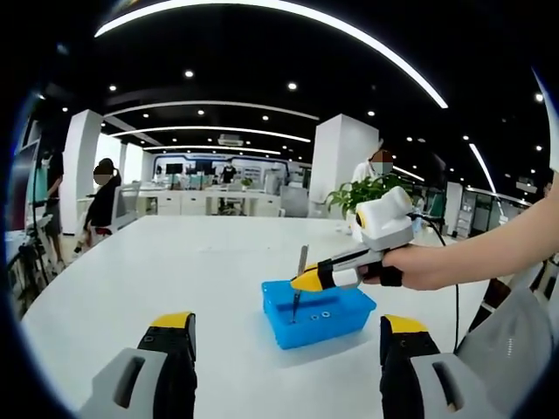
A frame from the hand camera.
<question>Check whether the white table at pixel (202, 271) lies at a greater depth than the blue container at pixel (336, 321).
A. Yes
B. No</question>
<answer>A.</answer>
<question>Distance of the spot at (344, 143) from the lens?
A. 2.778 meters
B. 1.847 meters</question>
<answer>A.</answer>
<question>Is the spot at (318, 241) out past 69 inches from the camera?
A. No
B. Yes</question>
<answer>A.</answer>
